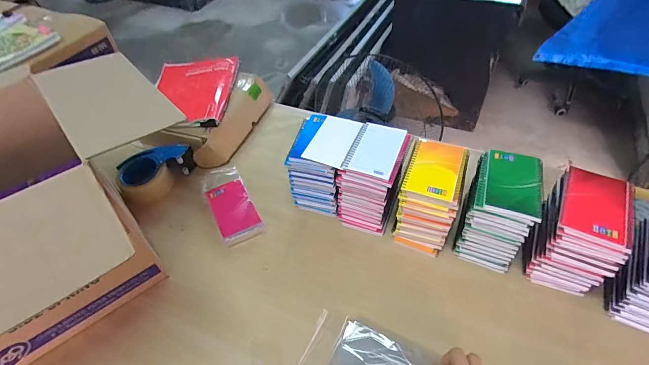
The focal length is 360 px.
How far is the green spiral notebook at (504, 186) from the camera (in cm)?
59.6
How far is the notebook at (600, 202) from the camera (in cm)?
54.7
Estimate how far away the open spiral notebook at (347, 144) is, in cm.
68.1
